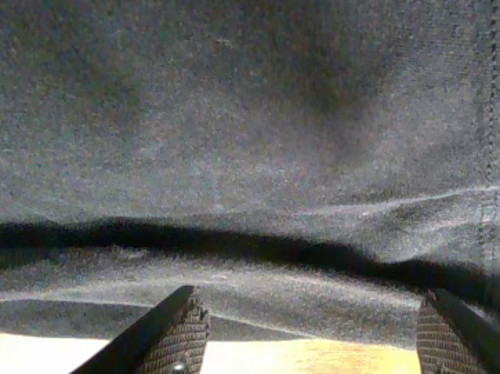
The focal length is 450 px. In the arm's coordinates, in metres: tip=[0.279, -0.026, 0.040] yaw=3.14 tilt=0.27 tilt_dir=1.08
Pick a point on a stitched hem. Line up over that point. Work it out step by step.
Stitched hem: pixel (495, 64)
Where the gripper would land: (328, 192)
Error right in the picture: about 0.035 m
Error up in the picture: about 0.041 m
Picture right, in the arm's axes = (cos(yaw), sin(yaw)) = (cos(3.14), sin(3.14)) = (-1.000, 0.002)
Picture up, in the arm's axes = (-sin(yaw), cos(yaw)) = (-0.002, -1.000)
Move = error right * picture right + error up * picture up = 0.035 * (-1.000, 0.002) + 0.041 * (-0.002, -1.000) = (-0.035, -0.041) m
Goal = tip + move = (0.279, -0.026) + (-0.035, -0.041) = (0.244, -0.067) m
Distance to move = sqrt((-0.035)^2 + (-0.041)^2) = 0.054 m
Lined up already (within 0.02 m)? 0.054 >= 0.02, so no
